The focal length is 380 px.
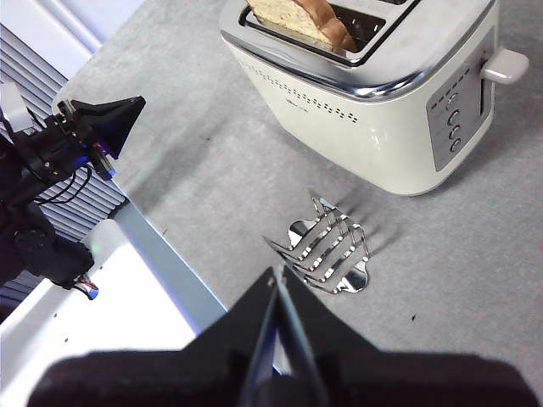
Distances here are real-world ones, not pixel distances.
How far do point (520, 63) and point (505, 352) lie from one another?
23.3 cm

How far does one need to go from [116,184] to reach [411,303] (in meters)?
0.49

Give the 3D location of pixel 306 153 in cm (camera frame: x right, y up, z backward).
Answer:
(3.7, 6.3, -49.9)

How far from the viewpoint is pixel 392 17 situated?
0.29 meters

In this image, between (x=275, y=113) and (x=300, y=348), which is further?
(x=275, y=113)

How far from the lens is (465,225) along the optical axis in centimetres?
38.0

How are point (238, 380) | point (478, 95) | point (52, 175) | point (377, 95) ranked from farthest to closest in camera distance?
point (52, 175), point (478, 95), point (377, 95), point (238, 380)

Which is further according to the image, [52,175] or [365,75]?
[52,175]

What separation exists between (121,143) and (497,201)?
1.453 feet

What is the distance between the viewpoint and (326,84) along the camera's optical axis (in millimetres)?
303

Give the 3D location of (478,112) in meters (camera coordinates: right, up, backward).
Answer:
(0.182, 0.082, -0.350)

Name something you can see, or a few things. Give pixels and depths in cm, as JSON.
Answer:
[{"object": "bread", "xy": [297, 18], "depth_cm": 32.0}, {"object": "rack", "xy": [327, 250], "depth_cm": 42.8}]

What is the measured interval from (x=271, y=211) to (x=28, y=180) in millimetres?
283

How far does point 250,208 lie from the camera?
0.50 metres

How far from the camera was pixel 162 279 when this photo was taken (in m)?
0.51

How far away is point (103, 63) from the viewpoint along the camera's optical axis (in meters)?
0.83

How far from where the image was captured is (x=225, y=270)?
470mm

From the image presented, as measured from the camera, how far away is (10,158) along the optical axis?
42.5 centimetres
